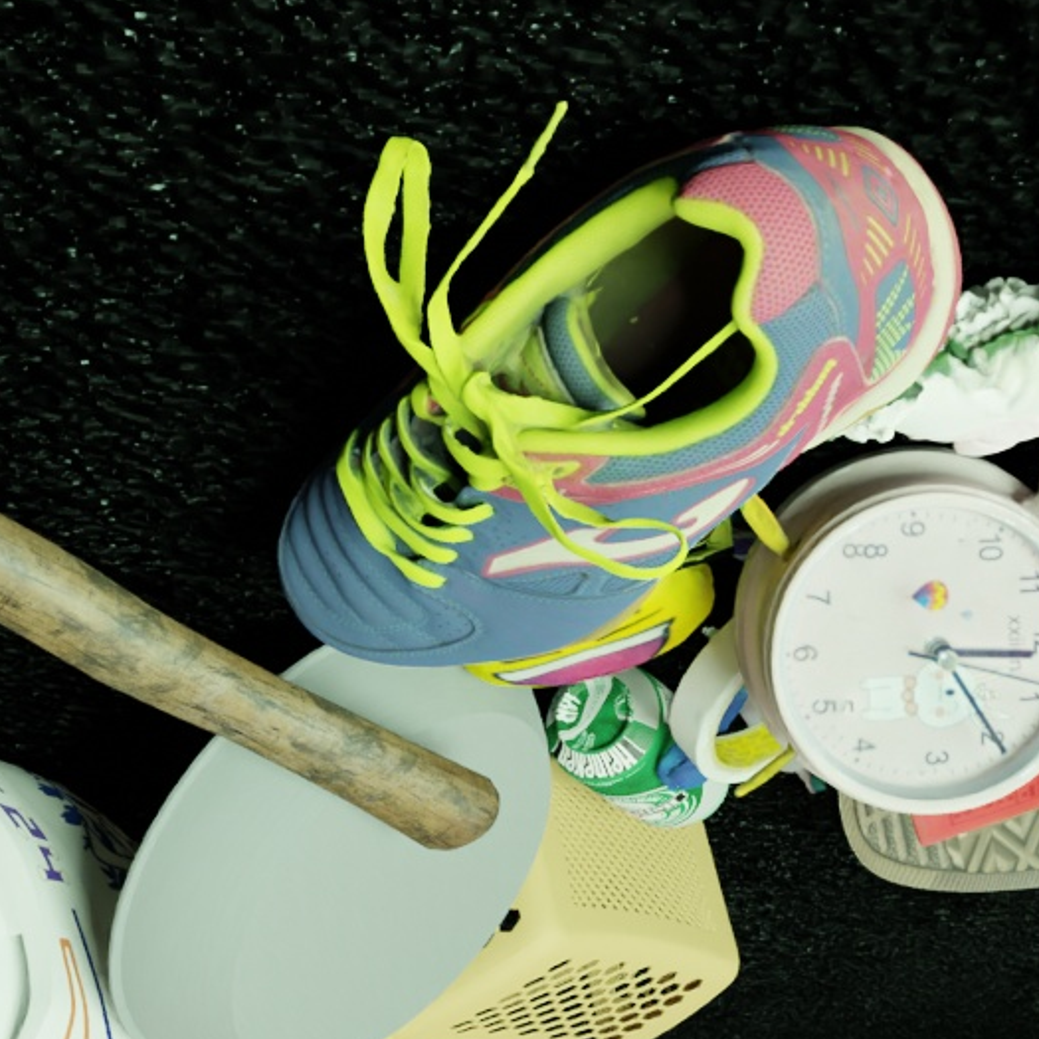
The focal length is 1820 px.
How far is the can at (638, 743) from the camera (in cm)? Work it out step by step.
Opposite edges: (586, 679), (673, 828)
Physical span ≈ 7.2 cm
Span in pixels = √((673 - 586)² + (828 - 679)²) = 173 px
Distance from the camera = focal length × physical span / span in pixels = 1820 × 7.2 / 173 = 75.7 cm
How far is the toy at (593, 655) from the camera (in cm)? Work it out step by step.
Opposite edges: (475, 676), (710, 568)
Physical span ≈ 9.1 cm
Span in pixels = √((710 - 475)² + (676 - 568)²) = 259 px
Distance from the camera = focal length × physical span / span in pixels = 1820 × 9.1 / 259 = 63.9 cm
